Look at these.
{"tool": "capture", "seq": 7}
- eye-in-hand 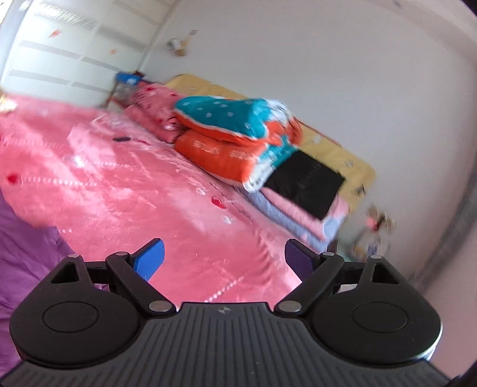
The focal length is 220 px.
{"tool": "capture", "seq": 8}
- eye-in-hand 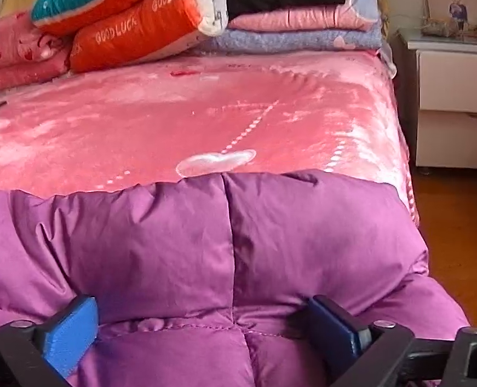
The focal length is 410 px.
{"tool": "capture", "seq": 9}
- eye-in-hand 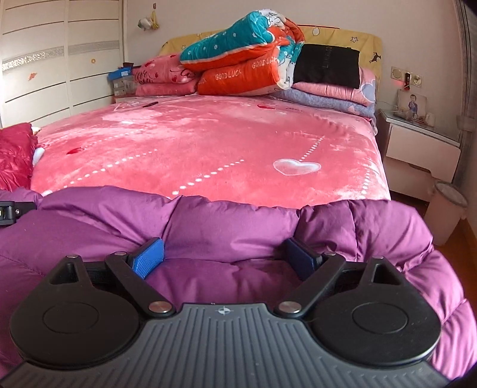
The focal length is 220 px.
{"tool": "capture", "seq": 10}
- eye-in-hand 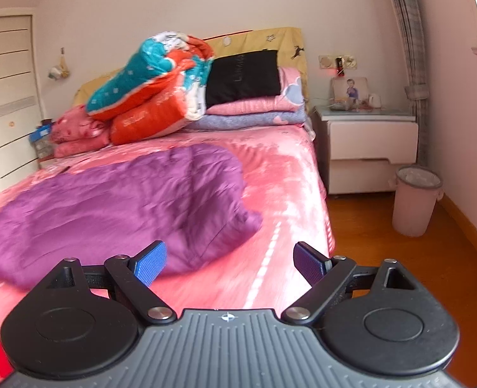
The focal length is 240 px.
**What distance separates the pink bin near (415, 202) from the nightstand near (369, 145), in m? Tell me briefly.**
About 0.338 m apart.

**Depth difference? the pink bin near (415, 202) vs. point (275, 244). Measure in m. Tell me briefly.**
Something like 0.468 m.

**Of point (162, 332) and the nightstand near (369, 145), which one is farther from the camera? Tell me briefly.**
I think the nightstand near (369, 145).

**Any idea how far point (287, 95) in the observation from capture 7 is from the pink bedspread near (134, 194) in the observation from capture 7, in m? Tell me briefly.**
Roughly 1.316 m in a straight line.

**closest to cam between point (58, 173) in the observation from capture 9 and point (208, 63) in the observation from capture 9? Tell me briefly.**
Point (58, 173) in the observation from capture 9 is closer.

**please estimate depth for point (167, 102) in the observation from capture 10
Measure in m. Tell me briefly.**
Somewhere near 0.878 m.

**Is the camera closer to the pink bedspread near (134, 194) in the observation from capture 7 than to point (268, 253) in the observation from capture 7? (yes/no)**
Yes

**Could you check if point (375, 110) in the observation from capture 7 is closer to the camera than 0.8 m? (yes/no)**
No

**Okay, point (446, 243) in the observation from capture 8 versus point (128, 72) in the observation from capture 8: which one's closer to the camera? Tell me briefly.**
Point (446, 243) in the observation from capture 8.

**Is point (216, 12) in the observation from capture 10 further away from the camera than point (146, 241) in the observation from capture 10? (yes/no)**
Yes

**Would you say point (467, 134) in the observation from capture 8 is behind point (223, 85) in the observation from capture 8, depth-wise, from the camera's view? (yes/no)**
Yes

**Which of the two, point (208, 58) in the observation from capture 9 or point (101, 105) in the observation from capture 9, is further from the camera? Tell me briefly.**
Looks like point (101, 105) in the observation from capture 9.

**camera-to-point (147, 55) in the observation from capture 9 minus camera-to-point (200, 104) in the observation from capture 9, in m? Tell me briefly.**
Depth difference is 0.958 m.

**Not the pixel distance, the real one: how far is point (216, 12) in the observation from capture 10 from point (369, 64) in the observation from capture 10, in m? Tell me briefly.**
Around 0.971 m.

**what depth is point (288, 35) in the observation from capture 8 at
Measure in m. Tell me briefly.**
Around 1.078 m.

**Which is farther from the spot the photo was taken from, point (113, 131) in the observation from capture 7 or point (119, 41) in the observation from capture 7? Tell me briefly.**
Point (119, 41) in the observation from capture 7 is farther.

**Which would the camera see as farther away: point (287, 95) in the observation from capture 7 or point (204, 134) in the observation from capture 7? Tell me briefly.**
Point (287, 95) in the observation from capture 7 is the farther one.

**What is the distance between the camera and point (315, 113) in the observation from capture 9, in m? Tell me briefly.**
Close to 0.851 m.

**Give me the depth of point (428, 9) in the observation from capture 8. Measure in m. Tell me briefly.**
Roughly 1.254 m from the viewpoint.

